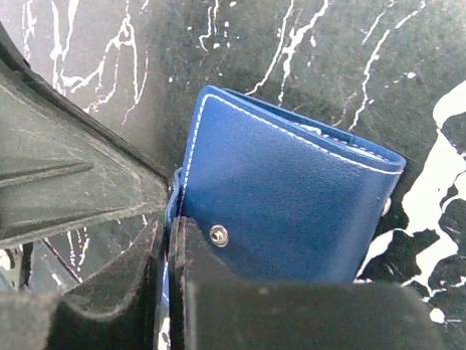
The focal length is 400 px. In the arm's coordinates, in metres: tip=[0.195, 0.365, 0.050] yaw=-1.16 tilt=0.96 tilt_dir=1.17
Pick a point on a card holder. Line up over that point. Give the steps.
Card holder: pixel (285, 191)
Spot straight below the gripper: (225, 205)
Error right in the image ≈ 0.041 m
Error up in the image ≈ 0.018 m
Image right, in the arm's axes = (cos(yaw), sin(yaw)) = (cos(-1.16), sin(-1.16)) = (0.399, -0.917)
Image up, in the arm's axes = (-sin(yaw), cos(yaw)) = (0.917, 0.399)
Move = error right × image right + error up × image up = 0.041 × (0.399, -0.917) + 0.018 × (0.917, 0.399) = (0.033, -0.030) m
Goal = tip + move = (0.195, 0.365) + (0.033, -0.030) = (0.228, 0.335) m
Distance to move = √(0.033² + (-0.030)²) = 0.045 m
Already lined up (within 0.02 m)? 0.045 ≥ 0.02, so no
